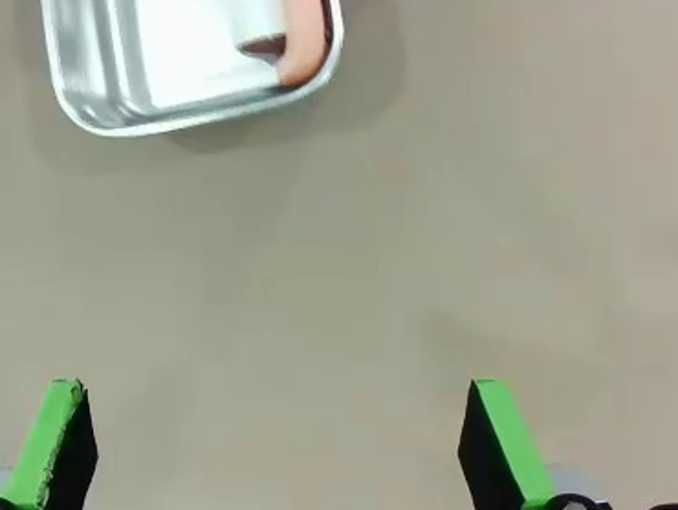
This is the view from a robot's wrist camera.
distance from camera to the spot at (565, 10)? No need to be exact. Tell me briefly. Close to 304 millimeters.
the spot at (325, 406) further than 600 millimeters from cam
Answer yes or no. no
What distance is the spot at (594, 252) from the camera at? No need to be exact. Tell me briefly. Approximately 322 millimeters.
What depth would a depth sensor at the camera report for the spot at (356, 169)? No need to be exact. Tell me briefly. Around 321 millimeters.
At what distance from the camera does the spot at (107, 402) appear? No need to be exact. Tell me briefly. 347 millimeters.
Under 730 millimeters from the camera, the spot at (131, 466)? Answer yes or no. yes
